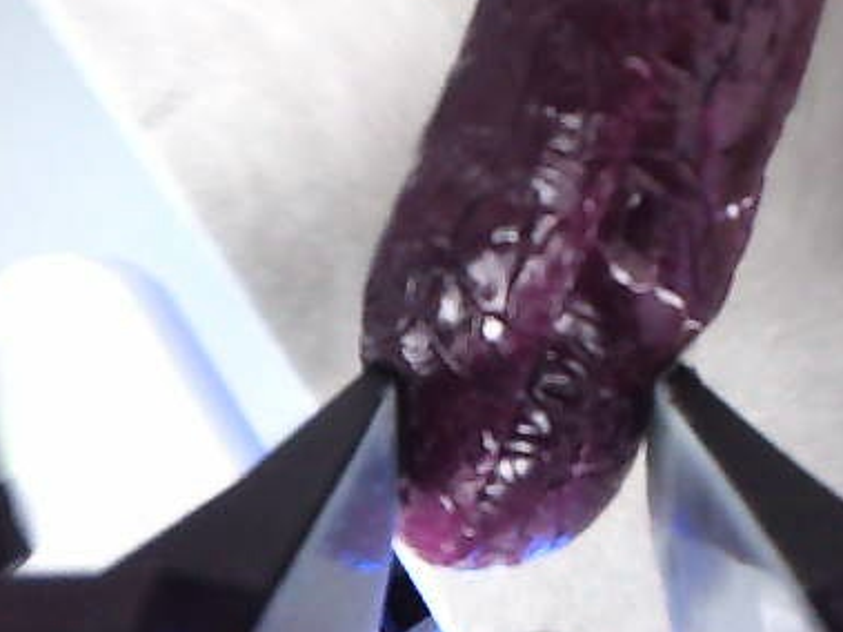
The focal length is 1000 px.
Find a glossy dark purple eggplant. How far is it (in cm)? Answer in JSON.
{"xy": [646, 103], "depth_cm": 11.3}
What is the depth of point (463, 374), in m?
0.114
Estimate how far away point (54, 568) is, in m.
0.281
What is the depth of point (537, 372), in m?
0.113
